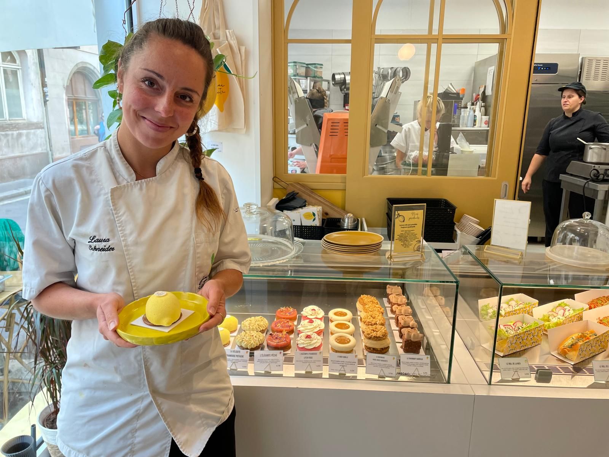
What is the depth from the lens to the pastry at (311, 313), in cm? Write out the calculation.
Edges: (300, 313), (324, 313)
Physical size across the view ≈ 11.0 cm
Size in the image = 324 - 300 = 24 px
Focal length ≈ 420 px
Distance from the camera = focal length · physical size / size in the image = 420 · 11.0 / 24 = 192.5 cm
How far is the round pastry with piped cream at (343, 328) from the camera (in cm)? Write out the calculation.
Edges: (329, 327), (354, 328)
Physical size across the view ≈ 11.2 cm
Size in the image = √((354 - 329)² + (328 - 327)²) = 25 px
Distance from the camera = focal length · physical size / size in the image = 420 · 11.2 / 25 = 188.2 cm
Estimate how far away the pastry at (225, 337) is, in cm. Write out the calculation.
Edges: (222, 327), (227, 346)
Physical size across the view ≈ 8.5 cm
Size in the image = √((227 - 222)² + (346 - 327)²) = 20 px
Distance from the camera = focal length · physical size / size in the image = 420 · 8.5 / 20 = 178.5 cm
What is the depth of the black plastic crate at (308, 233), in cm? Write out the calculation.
Edges: (293, 232), (323, 233)
Physical size across the view ≈ 24.4 cm
Size in the image = √((323 - 293)² + (233 - 232)²) = 30 px
Distance from the camera = focal length · physical size / size in the image = 420 · 24.4 / 30 = 341.6 cm
